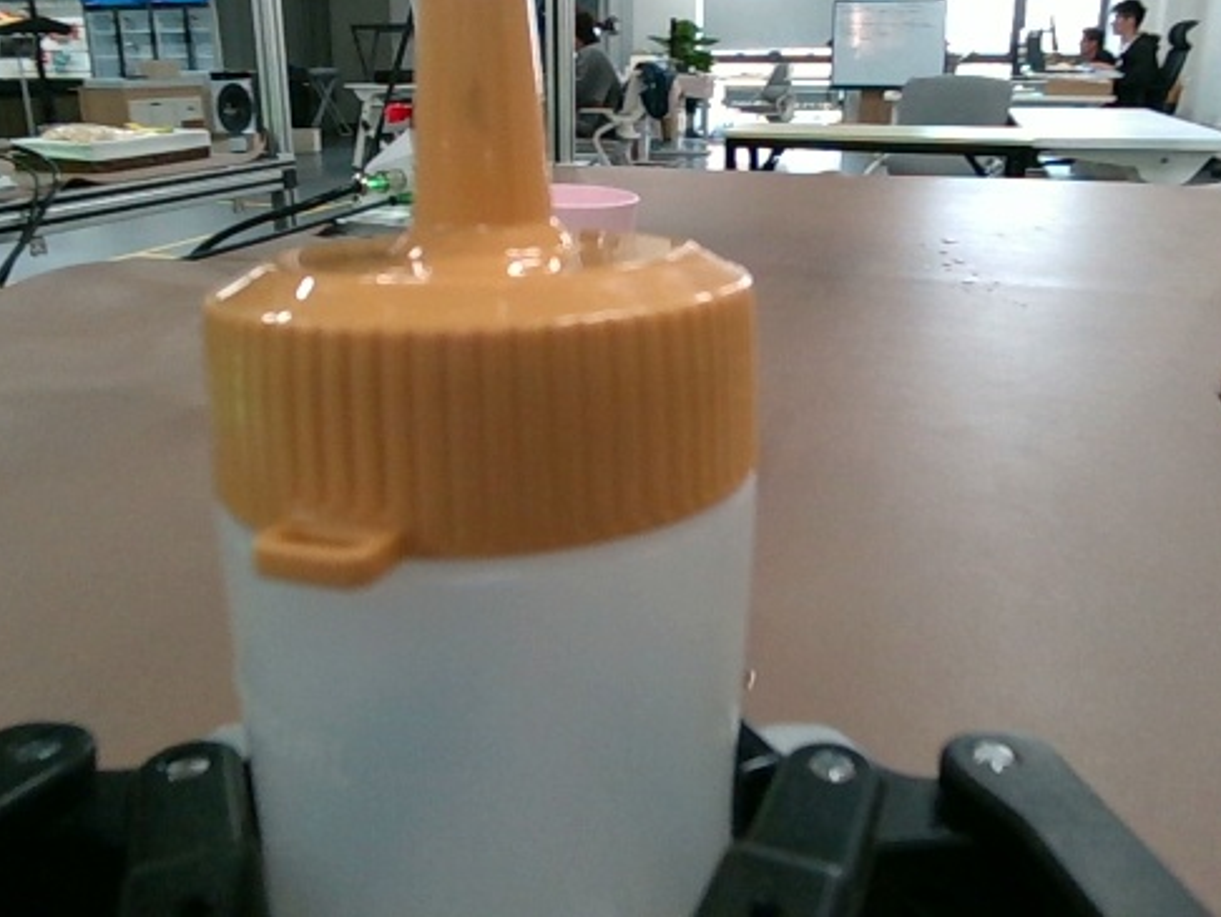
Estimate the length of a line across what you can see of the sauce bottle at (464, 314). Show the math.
Real size ≈ 4.4 cm
Endpoints: (204, 314), (752, 314)
Size in the image = 752 − 204 = 548 px
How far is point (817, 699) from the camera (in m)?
0.30
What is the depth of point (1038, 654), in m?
0.32
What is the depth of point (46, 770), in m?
0.10
